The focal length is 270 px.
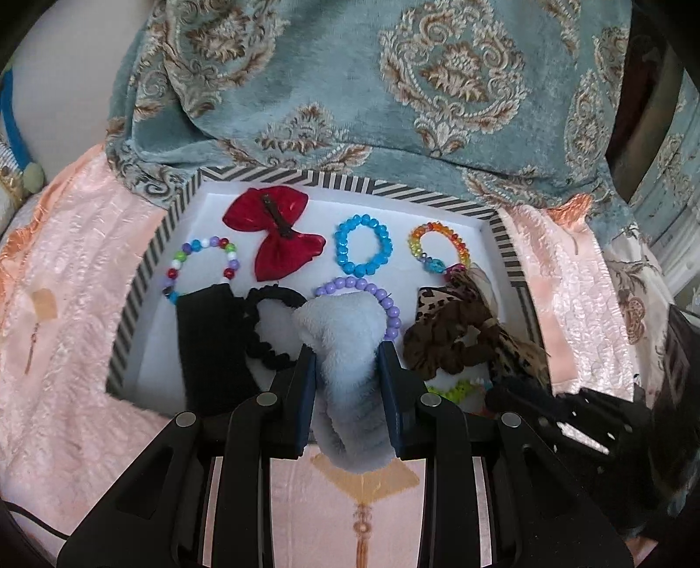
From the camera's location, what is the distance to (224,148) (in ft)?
0.92

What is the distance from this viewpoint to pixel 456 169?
1.072 feet

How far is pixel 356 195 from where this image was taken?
263 millimetres

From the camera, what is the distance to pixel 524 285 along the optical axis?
0.22 metres

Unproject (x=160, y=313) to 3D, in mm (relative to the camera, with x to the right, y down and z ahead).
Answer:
(-150, 22, 180)

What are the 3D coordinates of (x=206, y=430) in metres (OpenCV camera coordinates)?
(-0.043, 0.044, 0.066)

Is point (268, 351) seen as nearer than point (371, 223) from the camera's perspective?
Yes

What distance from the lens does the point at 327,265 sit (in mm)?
230

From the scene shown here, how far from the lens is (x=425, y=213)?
0.914ft

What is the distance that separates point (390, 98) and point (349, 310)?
28.9 centimetres

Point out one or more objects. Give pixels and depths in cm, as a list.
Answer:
- pale blue fleece scrunchie [345, 349]: 9.8 cm

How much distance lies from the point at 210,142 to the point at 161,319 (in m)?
0.23

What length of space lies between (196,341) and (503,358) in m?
0.22

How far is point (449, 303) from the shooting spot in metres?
0.20

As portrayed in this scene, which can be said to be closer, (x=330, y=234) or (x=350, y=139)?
(x=330, y=234)

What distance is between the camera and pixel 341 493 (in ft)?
0.46

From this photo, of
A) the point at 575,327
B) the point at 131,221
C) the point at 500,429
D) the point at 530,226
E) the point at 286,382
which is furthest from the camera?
the point at 530,226

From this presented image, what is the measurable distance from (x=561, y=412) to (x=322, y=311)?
0.16 metres
